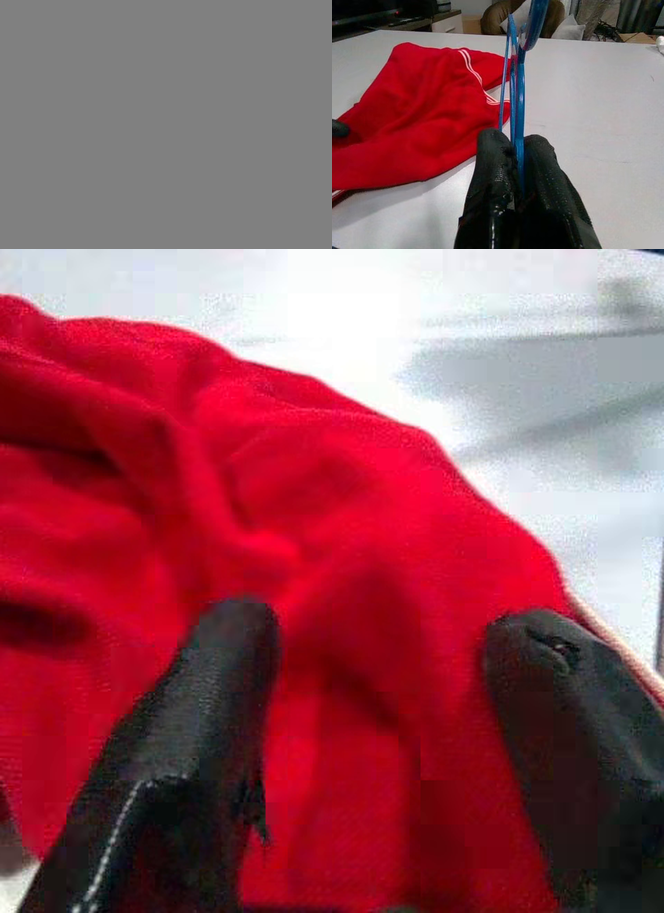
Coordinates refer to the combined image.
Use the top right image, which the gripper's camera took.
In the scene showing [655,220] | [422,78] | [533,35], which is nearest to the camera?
[533,35]

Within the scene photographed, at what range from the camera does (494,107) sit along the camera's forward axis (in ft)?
0.928

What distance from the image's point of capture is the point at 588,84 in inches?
15.04

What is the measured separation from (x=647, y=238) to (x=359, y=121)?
295mm

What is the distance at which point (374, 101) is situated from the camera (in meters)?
0.243

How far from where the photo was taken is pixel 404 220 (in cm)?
17.7

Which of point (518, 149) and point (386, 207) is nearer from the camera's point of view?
point (518, 149)

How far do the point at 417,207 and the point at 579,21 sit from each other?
1268 millimetres

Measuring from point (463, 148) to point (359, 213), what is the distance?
108 millimetres

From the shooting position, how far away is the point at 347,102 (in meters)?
0.344

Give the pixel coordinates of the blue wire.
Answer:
(518,119)

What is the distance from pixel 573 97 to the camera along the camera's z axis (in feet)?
1.129

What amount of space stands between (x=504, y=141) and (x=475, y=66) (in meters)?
0.322

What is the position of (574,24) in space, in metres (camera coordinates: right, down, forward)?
(0.424, -0.554, 1.157)

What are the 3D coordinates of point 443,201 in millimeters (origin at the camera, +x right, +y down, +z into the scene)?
(-50, 71, 191)

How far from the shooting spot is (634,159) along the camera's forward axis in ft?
0.743

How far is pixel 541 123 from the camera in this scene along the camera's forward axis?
286 mm

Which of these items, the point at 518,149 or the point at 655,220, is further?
the point at 655,220
